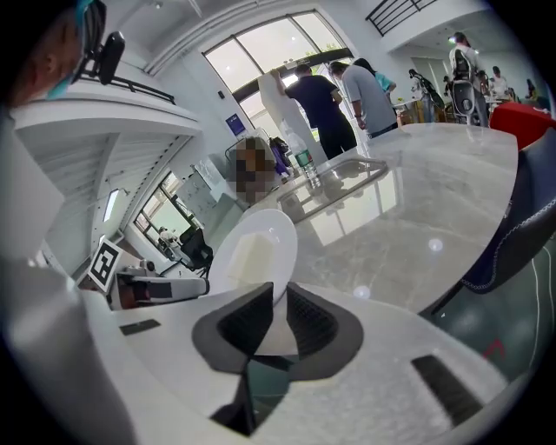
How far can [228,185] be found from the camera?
2.734 meters

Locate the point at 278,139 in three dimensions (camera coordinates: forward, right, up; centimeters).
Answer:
(256.6, -2.8, 169.0)

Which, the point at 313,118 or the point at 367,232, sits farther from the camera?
the point at 313,118

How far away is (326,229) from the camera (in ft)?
0.877

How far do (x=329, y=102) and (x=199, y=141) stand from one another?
302.8 centimetres

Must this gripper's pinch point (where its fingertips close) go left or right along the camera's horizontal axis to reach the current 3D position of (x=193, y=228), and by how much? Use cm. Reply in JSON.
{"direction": "left", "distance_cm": 146.6}

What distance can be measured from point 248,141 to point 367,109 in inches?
90.70

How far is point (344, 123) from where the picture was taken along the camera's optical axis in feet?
3.628

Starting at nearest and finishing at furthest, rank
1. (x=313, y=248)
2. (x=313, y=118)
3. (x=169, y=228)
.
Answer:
1. (x=313, y=248)
2. (x=313, y=118)
3. (x=169, y=228)

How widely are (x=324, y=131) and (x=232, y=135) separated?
2341 millimetres

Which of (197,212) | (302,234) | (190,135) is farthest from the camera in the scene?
(197,212)

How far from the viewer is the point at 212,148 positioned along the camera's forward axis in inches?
107.48

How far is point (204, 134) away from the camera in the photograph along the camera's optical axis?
2.570 metres

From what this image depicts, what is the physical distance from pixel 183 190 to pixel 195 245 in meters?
1.642

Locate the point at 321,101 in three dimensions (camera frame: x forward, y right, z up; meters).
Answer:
(1.003, 0.415, 1.153)

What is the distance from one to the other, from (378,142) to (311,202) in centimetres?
51.2

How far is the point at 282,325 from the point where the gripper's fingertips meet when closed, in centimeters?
9.7

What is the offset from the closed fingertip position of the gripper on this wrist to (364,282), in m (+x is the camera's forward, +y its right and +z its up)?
(0.038, 0.118, -0.031)

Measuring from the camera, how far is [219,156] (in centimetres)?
282.1

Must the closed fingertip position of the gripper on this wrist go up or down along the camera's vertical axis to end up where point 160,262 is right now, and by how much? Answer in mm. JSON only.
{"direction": "down", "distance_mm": 1816}

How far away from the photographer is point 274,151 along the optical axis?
2632 mm

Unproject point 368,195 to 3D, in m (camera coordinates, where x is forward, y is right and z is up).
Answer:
(0.270, 0.208, 0.054)

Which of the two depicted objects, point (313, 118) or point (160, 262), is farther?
point (160, 262)

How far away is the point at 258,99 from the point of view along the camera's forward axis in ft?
8.456

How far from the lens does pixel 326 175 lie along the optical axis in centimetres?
49.9

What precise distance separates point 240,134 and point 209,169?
107.4cm

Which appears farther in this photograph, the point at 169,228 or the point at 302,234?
the point at 169,228
